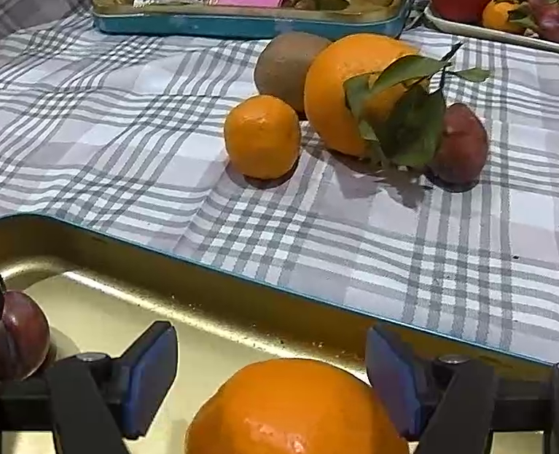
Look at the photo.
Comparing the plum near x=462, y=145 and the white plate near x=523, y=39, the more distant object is the white plate.
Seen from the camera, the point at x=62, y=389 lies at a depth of 3.3 in.
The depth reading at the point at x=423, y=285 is 9.2 in.
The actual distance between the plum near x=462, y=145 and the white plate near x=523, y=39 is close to 8.7 in.
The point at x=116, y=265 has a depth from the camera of 9.8 in.
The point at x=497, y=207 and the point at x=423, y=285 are 2.9 in apart.
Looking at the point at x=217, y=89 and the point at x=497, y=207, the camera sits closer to the point at x=497, y=207.
